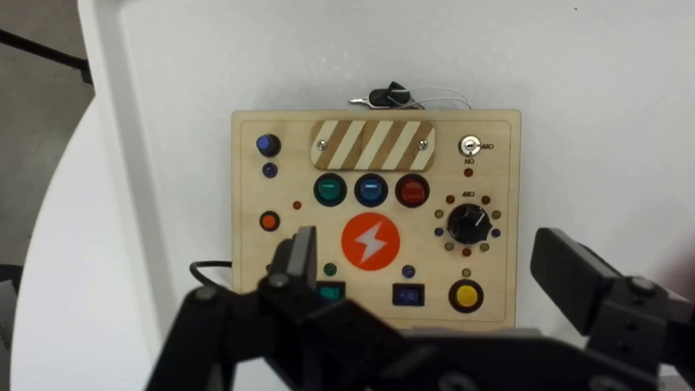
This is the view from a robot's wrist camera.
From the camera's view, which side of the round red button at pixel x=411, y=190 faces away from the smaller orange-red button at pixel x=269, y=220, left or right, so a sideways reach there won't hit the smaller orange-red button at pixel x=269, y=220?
right

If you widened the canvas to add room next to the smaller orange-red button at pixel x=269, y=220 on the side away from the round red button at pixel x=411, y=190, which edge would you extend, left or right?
left

